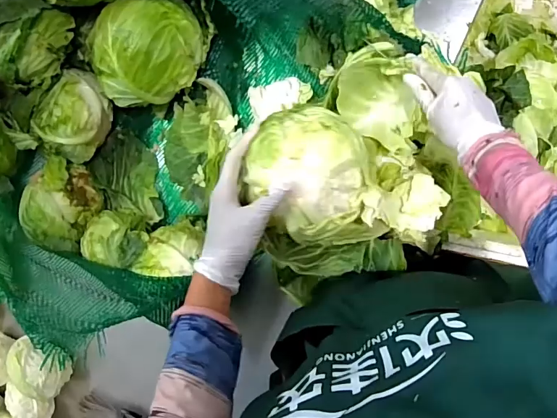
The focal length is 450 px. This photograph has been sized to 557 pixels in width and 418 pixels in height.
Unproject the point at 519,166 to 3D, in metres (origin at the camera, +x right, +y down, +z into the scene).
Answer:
(0.219, -0.037, 0.362)

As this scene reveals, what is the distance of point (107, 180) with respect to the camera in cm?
65.8

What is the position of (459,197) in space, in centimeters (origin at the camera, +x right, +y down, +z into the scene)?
(27.1, -1.5, 62.9)

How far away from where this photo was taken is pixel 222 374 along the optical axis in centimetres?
41.6

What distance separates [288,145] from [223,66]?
0.768ft

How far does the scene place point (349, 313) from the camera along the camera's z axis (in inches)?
17.47

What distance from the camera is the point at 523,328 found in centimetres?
23.5

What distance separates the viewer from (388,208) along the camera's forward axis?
0.52 metres

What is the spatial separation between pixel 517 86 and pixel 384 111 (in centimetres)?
31.8

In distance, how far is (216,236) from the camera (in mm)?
444

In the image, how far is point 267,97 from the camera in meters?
0.58

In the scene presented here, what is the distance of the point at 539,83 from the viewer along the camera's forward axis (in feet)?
2.15

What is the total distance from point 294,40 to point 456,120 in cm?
25.5

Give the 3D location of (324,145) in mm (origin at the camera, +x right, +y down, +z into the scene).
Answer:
(46, -64, 444)

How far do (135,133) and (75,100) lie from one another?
122mm

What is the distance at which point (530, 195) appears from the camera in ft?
1.12
